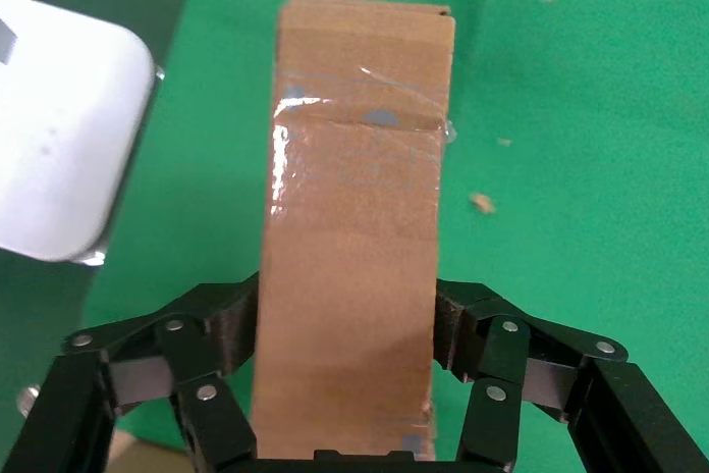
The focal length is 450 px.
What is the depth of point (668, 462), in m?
0.076
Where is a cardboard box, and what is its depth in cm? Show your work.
Location: (365, 51)
Edges: (265, 226), (436, 235)
Span in pixels = √((436 − 265)² + (235 − 226)²) = 171 px
True span ≈ 4.9 cm
Distance = focal length × true span ÷ span in pixels = 450 × 4.9 ÷ 171 = 12.9 cm
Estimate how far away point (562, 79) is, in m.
0.393
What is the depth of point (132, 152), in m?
0.421
